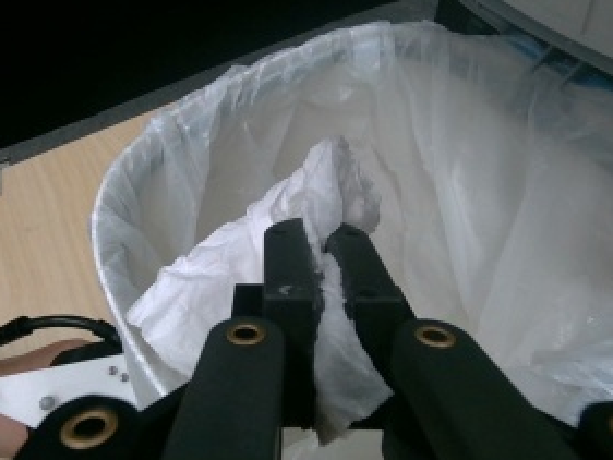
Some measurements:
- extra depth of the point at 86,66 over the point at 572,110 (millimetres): 760
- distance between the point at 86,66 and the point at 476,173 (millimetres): 965
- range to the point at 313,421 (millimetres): 80
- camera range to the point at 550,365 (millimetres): 148
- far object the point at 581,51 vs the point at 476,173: point at 476,173
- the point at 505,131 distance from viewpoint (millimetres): 230
